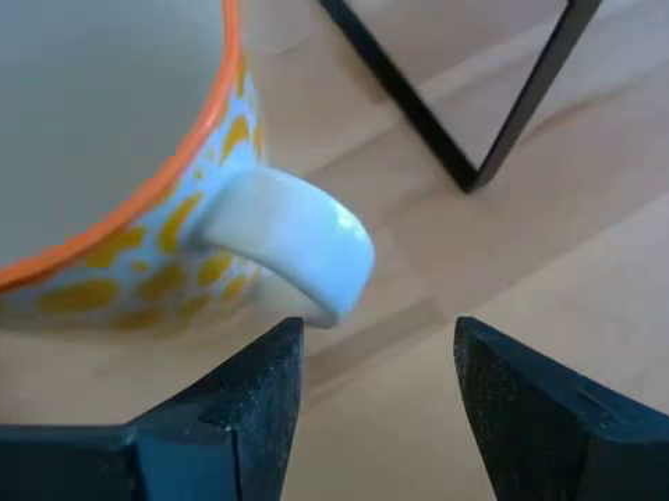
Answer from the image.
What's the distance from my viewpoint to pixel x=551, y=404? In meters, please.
Roughly 0.066 meters
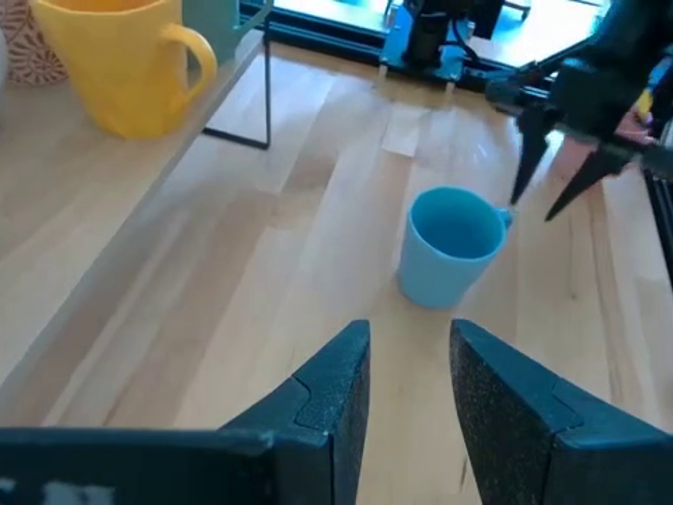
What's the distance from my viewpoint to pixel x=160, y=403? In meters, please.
Roughly 0.383 meters
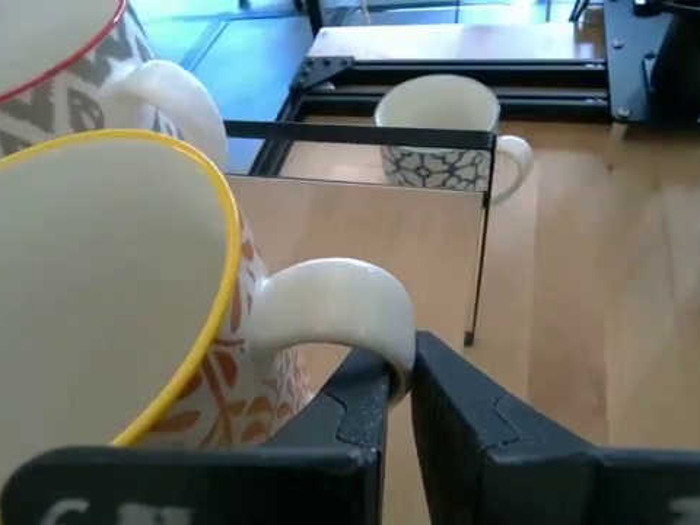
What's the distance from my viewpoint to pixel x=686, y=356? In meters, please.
Roughly 0.290 meters
